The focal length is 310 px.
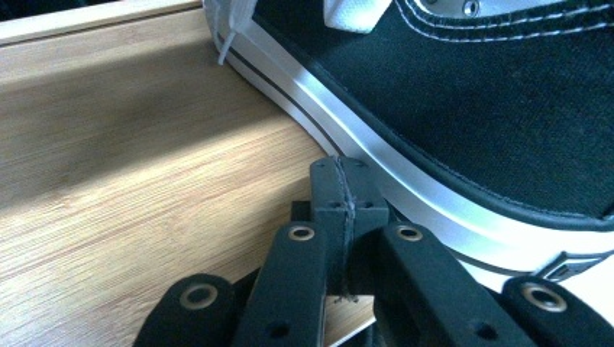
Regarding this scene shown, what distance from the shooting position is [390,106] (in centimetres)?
9.8

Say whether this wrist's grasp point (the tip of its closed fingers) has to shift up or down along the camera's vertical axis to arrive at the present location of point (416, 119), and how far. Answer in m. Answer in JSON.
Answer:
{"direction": "up", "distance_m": 0.023}

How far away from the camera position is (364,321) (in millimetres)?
81

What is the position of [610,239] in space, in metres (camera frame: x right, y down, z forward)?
(0.073, 0.016, 0.074)

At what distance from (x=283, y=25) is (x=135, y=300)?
0.109m

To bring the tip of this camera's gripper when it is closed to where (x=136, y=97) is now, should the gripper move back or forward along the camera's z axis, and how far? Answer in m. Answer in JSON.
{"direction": "forward", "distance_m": 0.030}

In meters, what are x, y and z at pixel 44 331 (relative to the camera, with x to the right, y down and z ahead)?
(-0.071, 0.043, 0.084)

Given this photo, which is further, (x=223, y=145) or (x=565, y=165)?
(x=223, y=145)

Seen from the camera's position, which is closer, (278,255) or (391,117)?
(278,255)

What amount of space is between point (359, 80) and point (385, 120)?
1.7 cm

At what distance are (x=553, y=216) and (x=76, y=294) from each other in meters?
0.131

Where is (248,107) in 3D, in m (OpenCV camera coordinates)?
(-0.026, -0.030, 0.143)

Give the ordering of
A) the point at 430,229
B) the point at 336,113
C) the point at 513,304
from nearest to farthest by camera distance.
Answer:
1. the point at 513,304
2. the point at 430,229
3. the point at 336,113

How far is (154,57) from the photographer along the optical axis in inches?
6.36

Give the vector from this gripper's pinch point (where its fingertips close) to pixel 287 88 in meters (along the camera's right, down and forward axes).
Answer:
(-0.018, -0.041, 0.016)

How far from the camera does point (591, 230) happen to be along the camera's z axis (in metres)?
0.073

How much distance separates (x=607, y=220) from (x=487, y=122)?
0.034 metres

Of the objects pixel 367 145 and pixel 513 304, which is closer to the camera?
pixel 513 304

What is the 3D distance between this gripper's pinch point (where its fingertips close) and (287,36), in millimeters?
63

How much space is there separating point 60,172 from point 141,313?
0.216ft

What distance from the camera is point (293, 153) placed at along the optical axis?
0.128 m

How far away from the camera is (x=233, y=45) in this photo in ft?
0.482

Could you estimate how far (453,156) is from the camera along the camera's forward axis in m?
0.087

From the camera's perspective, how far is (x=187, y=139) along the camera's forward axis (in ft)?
0.423

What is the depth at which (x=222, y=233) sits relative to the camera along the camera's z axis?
0.105 meters

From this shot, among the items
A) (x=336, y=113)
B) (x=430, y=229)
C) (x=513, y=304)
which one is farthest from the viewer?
(x=336, y=113)

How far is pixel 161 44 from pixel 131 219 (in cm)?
10.8
